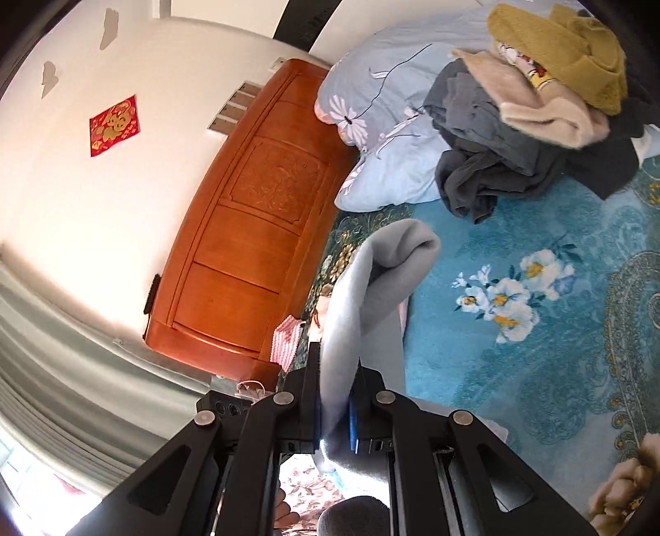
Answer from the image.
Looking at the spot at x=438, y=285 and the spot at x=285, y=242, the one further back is the spot at x=285, y=242.
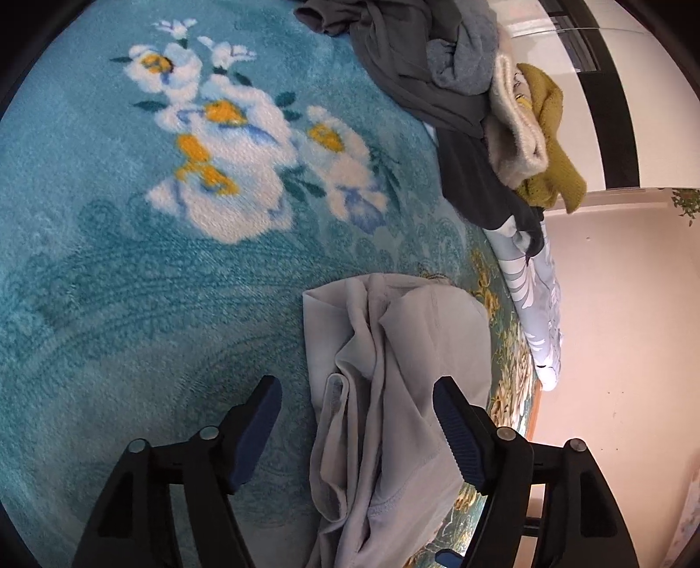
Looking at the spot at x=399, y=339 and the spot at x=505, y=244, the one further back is the spot at x=505, y=244.
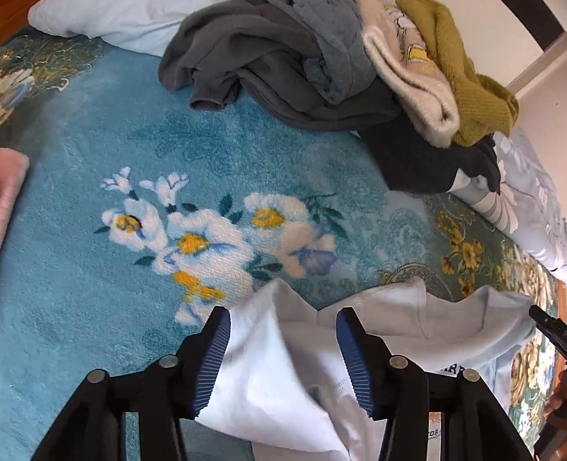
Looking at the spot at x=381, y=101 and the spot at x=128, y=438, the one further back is the spot at x=381, y=101.
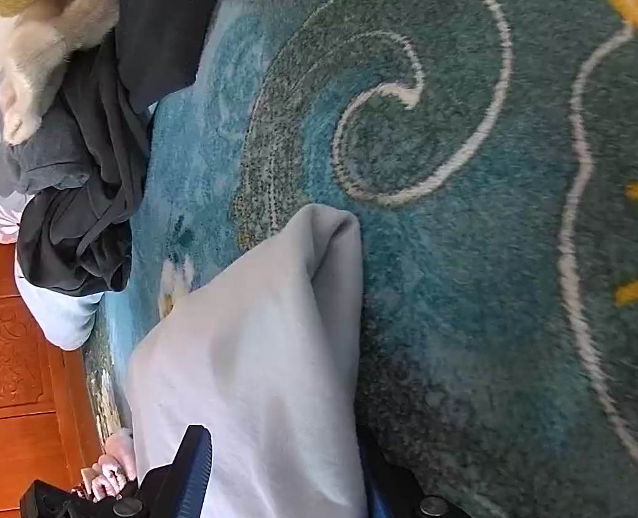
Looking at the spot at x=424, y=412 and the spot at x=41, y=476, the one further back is the spot at x=41, y=476.
